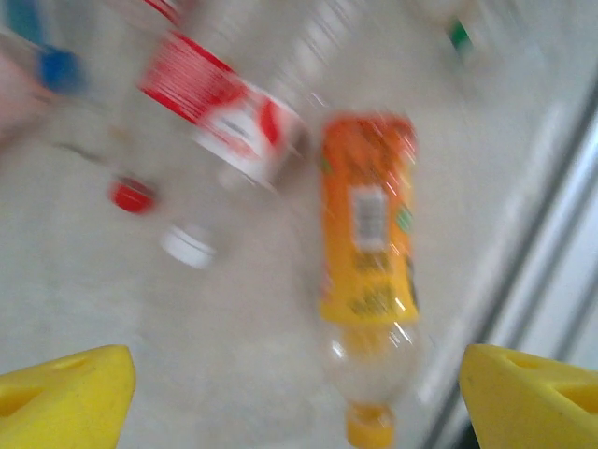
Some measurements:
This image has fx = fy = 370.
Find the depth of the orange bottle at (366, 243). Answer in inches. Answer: 8 in
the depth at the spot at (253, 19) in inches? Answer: 12 in
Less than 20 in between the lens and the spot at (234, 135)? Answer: yes
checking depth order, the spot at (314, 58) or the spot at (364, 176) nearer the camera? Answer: the spot at (364, 176)
